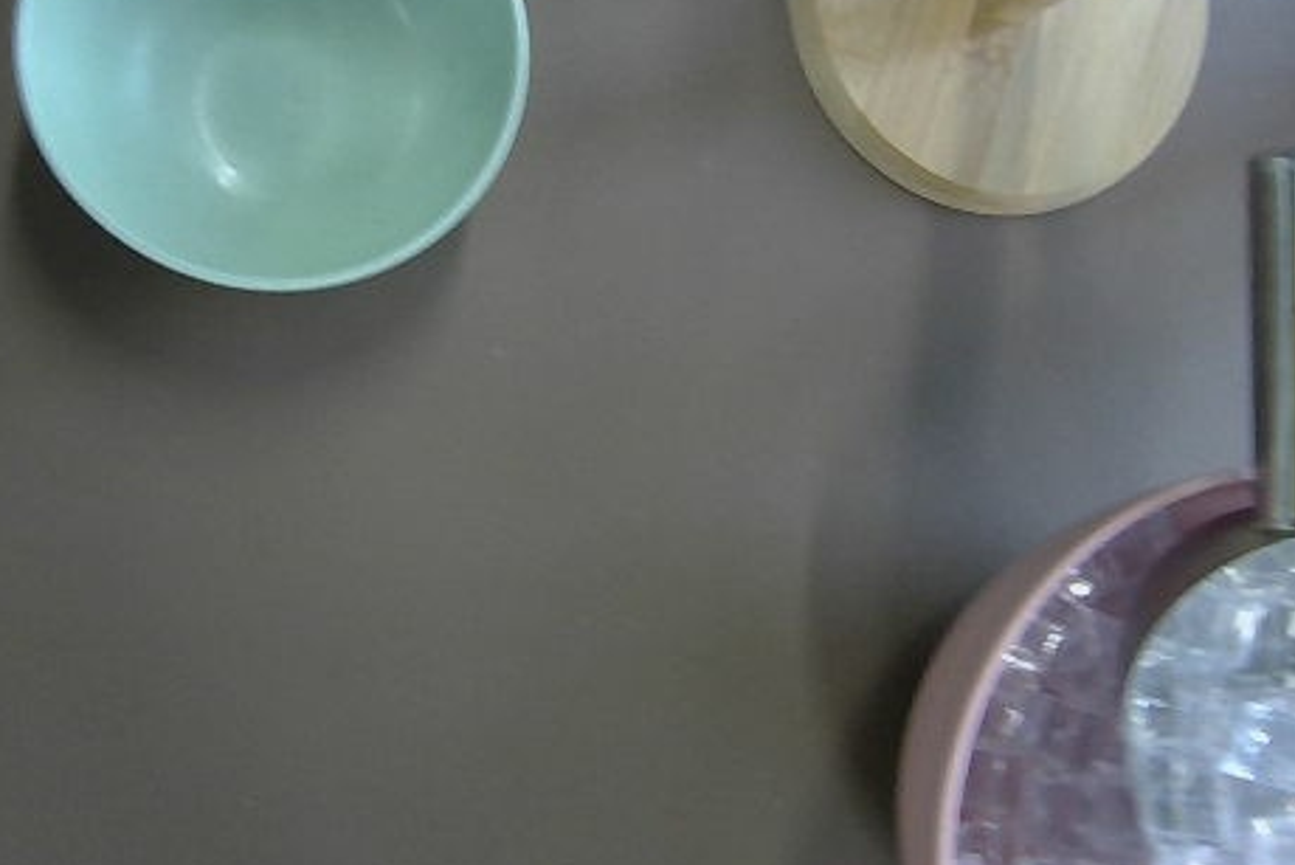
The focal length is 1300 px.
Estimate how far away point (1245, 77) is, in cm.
46.0
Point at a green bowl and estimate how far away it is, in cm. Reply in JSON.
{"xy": [268, 40], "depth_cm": 39.2}
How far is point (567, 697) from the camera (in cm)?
40.6
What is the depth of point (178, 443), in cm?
39.1
